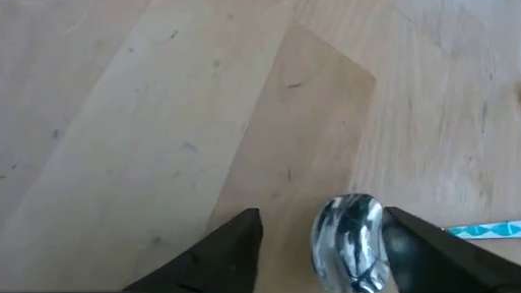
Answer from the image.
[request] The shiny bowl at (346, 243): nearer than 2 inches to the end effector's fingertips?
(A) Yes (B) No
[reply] A
